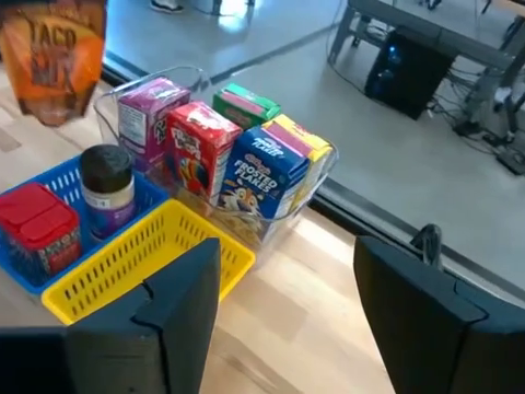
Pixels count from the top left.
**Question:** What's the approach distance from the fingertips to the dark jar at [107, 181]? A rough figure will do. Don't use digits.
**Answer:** twenty centimetres

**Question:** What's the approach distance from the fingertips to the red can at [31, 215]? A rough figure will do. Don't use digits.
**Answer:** seventeen centimetres

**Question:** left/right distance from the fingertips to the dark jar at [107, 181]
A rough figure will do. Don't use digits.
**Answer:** left by fifteen centimetres

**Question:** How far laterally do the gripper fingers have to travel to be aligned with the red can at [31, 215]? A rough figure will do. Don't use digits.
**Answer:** left by twenty centimetres

